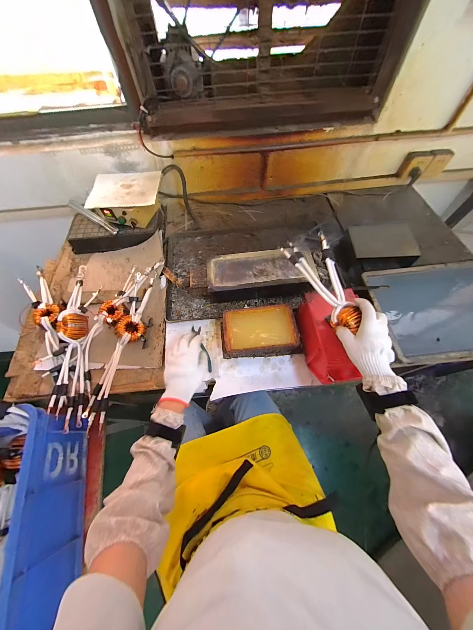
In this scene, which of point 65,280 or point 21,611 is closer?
point 21,611

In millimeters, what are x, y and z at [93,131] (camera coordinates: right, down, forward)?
(-536, -687, 796)

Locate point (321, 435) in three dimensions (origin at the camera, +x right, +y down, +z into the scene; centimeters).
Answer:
(51.1, 72.2, 127.4)

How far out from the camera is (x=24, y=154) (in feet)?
2.625

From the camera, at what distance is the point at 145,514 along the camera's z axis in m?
0.315

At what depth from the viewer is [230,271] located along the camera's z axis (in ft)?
2.214

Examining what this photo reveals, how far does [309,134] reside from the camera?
812 millimetres

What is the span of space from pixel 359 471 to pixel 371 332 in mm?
1164

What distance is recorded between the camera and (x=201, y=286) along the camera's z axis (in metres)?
0.668

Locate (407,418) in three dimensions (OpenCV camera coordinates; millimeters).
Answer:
(263, 159, 328)

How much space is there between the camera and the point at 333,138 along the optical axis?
0.833 m

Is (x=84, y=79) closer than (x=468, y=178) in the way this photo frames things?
Yes

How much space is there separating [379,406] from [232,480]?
0.341m

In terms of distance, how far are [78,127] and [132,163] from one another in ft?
0.683

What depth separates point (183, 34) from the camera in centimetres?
65.7

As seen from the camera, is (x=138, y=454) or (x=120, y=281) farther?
(x=120, y=281)

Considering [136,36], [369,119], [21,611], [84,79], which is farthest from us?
[369,119]

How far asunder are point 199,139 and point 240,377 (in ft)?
2.867

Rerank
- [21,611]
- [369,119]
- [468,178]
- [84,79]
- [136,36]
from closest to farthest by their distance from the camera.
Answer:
[21,611], [136,36], [84,79], [369,119], [468,178]

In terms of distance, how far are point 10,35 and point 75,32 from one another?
190mm

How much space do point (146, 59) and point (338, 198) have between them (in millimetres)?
843

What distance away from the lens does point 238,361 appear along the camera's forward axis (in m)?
0.623

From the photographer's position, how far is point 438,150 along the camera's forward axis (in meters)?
0.917
